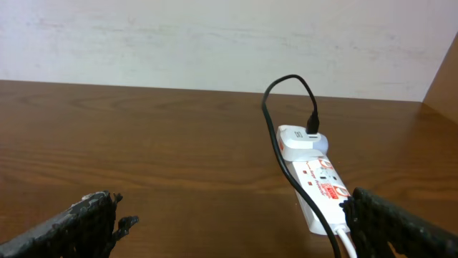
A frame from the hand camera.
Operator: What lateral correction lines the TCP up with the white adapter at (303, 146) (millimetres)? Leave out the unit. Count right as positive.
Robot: 107
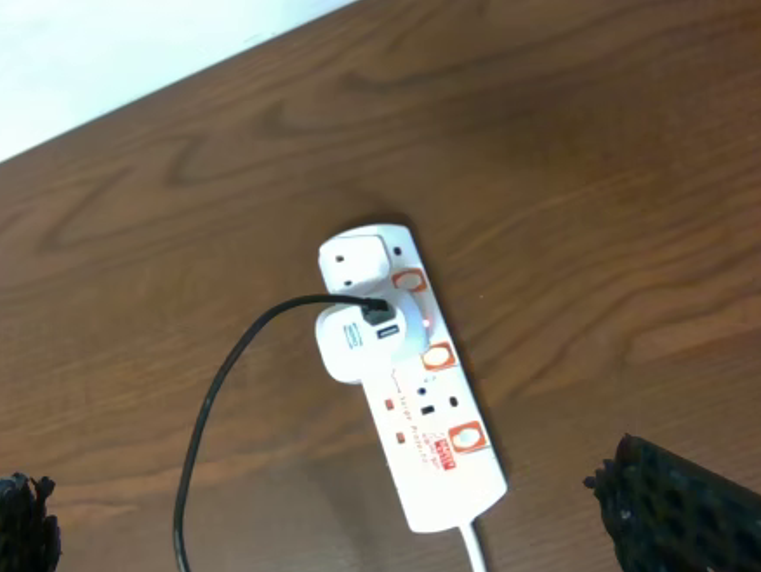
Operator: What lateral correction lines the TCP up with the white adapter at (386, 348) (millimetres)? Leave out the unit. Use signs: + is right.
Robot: 50
